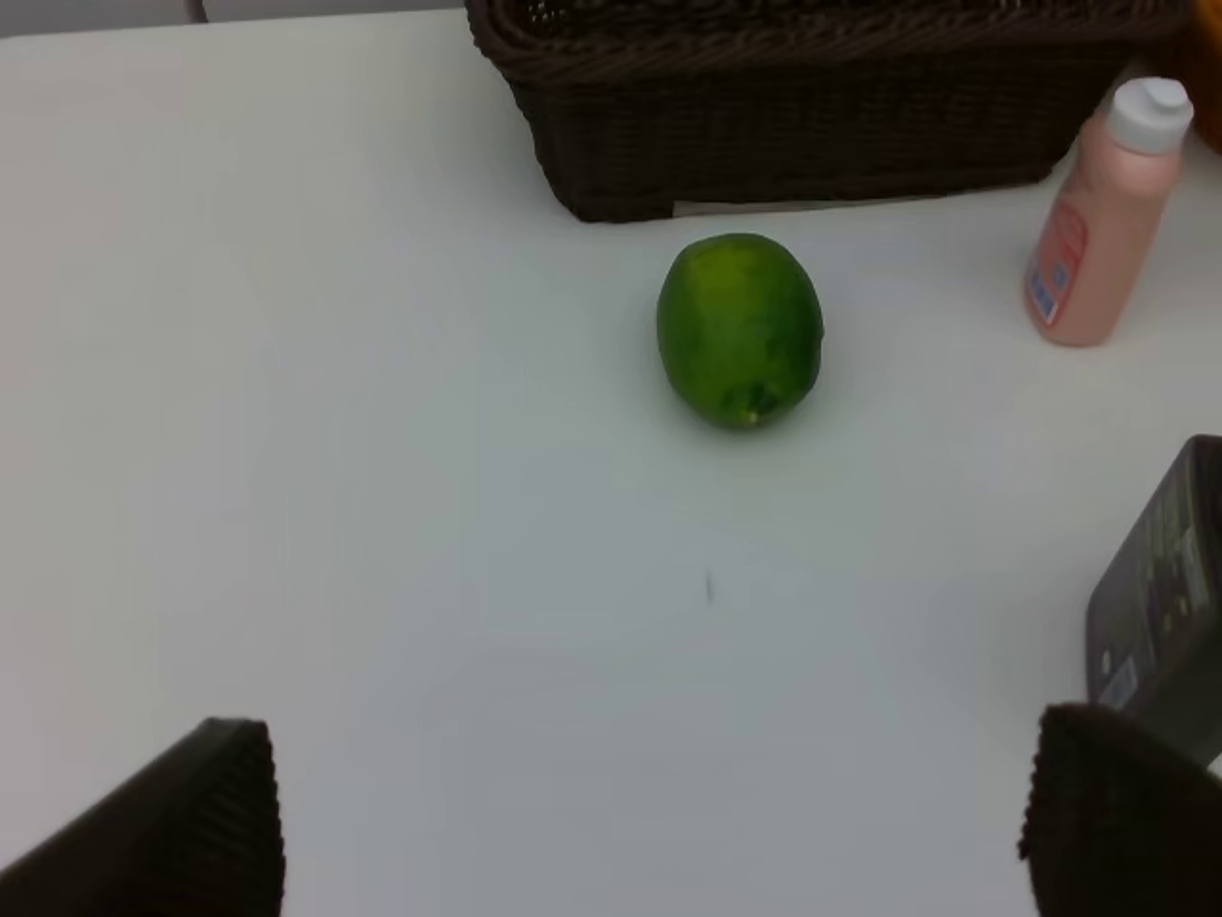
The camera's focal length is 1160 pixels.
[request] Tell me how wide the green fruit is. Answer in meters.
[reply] 0.062
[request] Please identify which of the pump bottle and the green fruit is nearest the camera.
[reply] pump bottle
